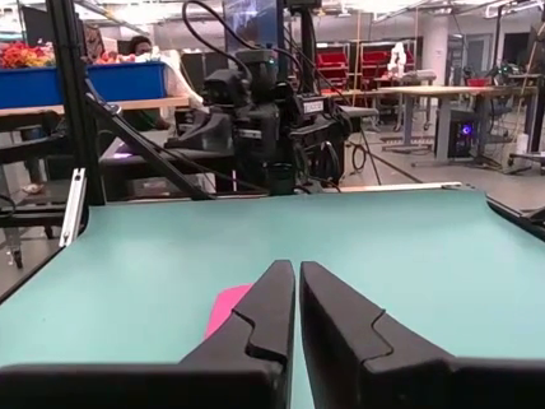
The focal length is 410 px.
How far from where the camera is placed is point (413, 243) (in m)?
0.611

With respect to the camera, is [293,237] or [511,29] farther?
[511,29]

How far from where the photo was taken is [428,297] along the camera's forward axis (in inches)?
18.80

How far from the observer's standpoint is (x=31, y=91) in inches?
71.52

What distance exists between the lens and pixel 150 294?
485mm

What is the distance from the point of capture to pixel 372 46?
4.495 metres

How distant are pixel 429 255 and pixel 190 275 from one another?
0.326 meters

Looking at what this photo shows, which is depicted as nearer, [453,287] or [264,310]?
[264,310]

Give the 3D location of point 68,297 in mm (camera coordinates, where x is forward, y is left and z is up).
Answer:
(479, 246, -112)

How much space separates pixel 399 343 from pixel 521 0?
536.6 cm

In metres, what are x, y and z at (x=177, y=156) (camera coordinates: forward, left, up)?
(0.789, 0.184, 0.093)

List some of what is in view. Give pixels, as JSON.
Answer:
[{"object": "towel", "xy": [228, 311]}]

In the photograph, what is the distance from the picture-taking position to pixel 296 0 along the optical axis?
4.317 ft

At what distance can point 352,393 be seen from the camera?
63 mm

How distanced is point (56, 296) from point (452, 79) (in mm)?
5055

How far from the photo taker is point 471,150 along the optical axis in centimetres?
450.4

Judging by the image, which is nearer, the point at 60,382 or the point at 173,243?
the point at 60,382

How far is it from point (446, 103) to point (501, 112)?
1.873 feet
